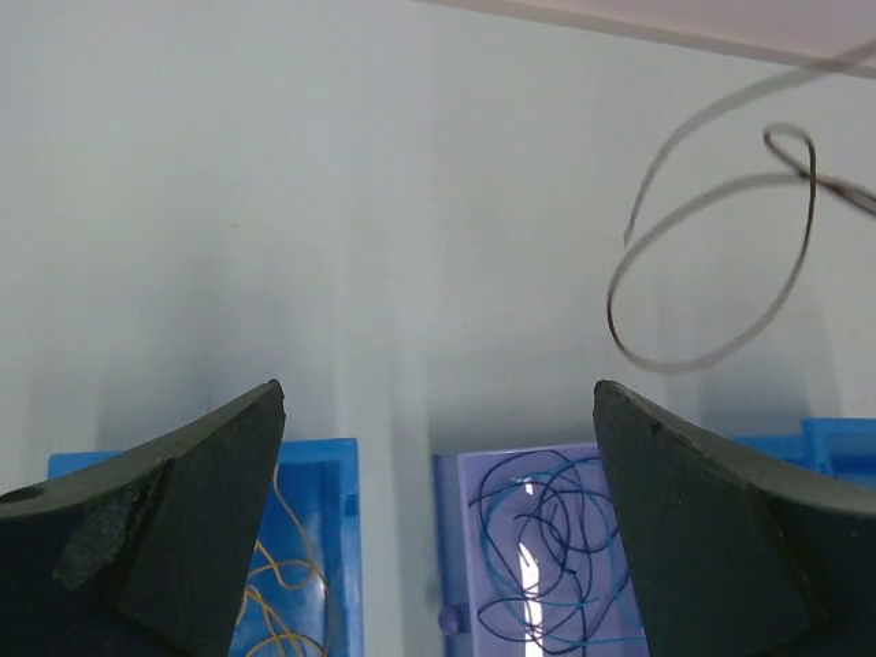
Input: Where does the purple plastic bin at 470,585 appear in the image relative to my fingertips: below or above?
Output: Below.
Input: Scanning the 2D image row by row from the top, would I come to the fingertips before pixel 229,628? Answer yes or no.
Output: Yes.
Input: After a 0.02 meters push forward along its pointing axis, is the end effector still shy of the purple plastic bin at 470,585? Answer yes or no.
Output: No.
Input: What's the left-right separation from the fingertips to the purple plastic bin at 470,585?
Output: Right: 1.9 centimeters.
